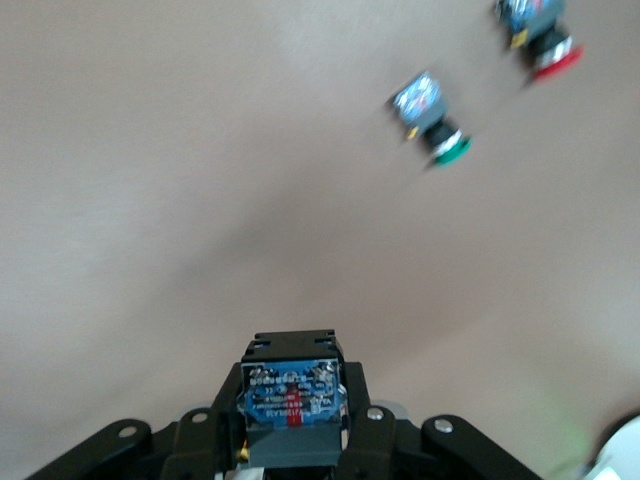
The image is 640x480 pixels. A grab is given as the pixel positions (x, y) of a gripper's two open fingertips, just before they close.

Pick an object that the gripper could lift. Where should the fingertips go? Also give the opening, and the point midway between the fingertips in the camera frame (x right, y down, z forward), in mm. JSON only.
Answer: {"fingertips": [[395, 140], [459, 110]], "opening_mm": 63, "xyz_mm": [98, -108, 359]}

